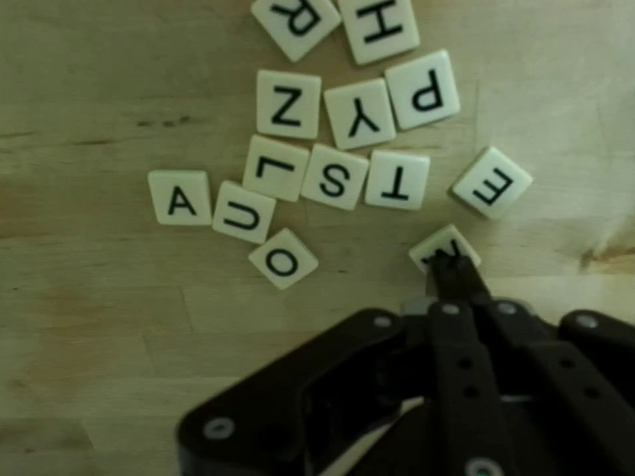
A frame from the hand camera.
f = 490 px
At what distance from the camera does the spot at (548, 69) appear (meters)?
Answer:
approx. 0.136m
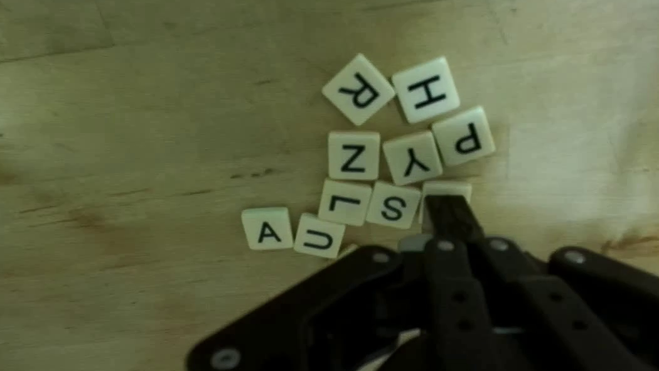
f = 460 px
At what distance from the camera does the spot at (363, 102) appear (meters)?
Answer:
approx. 0.157m
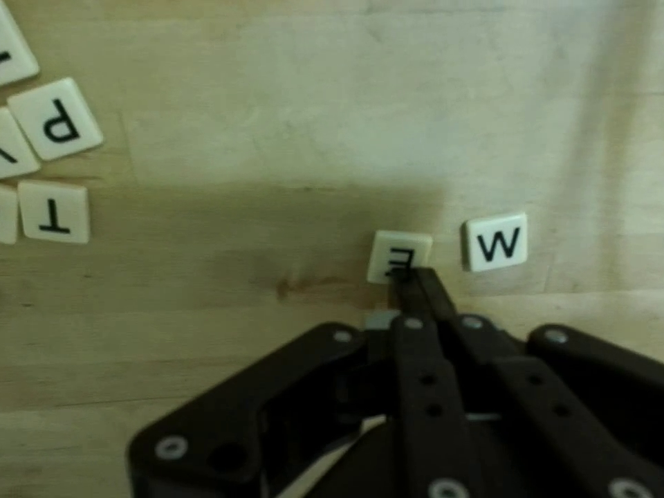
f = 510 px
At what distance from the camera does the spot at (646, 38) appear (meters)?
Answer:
approx. 0.139m
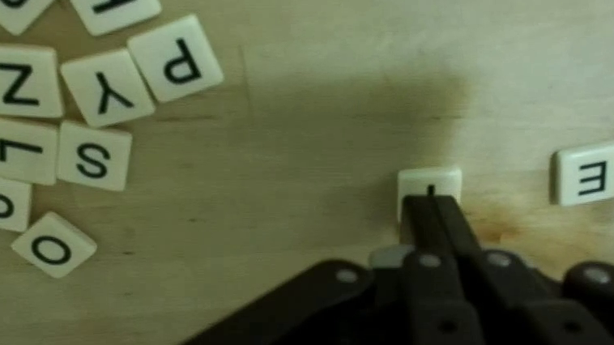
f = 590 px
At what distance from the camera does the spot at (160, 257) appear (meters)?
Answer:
approx. 0.192m
